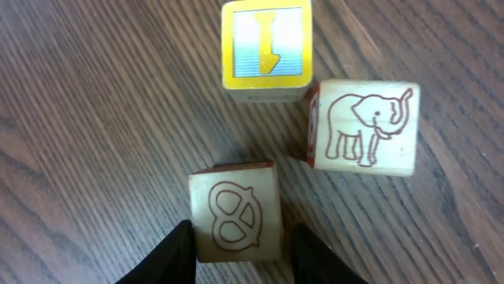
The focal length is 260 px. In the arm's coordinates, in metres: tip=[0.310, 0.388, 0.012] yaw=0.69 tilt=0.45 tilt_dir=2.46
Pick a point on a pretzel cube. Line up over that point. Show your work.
Pretzel cube: pixel (235, 212)
Where the gripper would land: (249, 235)
Offset right in the picture ≈ -0.004 m
Offset up in the picture ≈ 0.011 m
Picture right, in the arm's axes = (cos(yaw), sin(yaw)) = (cos(0.69), sin(0.69)) = (0.771, 0.637)
Picture up, in the arm's axes = (-sin(yaw), cos(yaw)) = (-0.637, 0.771)
Move = offset right * picture right + offset up * picture up = -0.004 * (0.771, 0.637) + 0.011 * (-0.637, 0.771) = (-0.010, 0.006) m
Target = tip + move = (0.310, 0.388) + (-0.010, 0.006) = (0.300, 0.394) m
Distance to move = sqrt((-0.010)^2 + 0.006^2) = 0.012 m
Lined up before moving (within 0.02 m)? 0.012 < 0.02, so yes
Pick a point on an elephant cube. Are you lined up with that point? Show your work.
Elephant cube: pixel (364, 128)
Where the gripper would land: (249, 235)
Offset right in the picture ≈ 0.036 m
Offset up in the picture ≈ 0.039 m
Picture right, in the arm's axes = (cos(yaw), sin(yaw)) = (cos(0.69), sin(0.69)) = (0.771, 0.637)
Picture up, in the arm's axes = (-sin(yaw), cos(yaw)) = (-0.637, 0.771)
Move = offset right * picture right + offset up * picture up = 0.036 * (0.771, 0.637) + 0.039 * (-0.637, 0.771) = (0.003, 0.053) m
Target = tip + move = (0.310, 0.388) + (0.003, 0.053) = (0.313, 0.441) m
Distance to move = sqrt(0.003^2 + 0.053^2) = 0.053 m
Lined up (within 0.02 m)? 0.053 >= 0.02, so no
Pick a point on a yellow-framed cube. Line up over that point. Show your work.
Yellow-framed cube: pixel (267, 49)
Where the gripper would land: (249, 235)
Offset right in the picture ≈ 0.007 m
Offset up in the picture ≈ 0.065 m
Picture right, in the arm's axes = (cos(yaw), sin(yaw)) = (cos(0.69), sin(0.69)) = (0.771, 0.637)
Picture up, in the arm's axes = (-sin(yaw), cos(yaw)) = (-0.637, 0.771)
Move = offset right * picture right + offset up * picture up = 0.007 * (0.771, 0.637) + 0.065 * (-0.637, 0.771) = (-0.036, 0.055) m
Target = tip + move = (0.310, 0.388) + (-0.036, 0.055) = (0.274, 0.443) m
Distance to move = sqrt((-0.036)^2 + 0.055^2) = 0.066 m
Lined up before moving (within 0.02 m)? 0.066 >= 0.02, so no
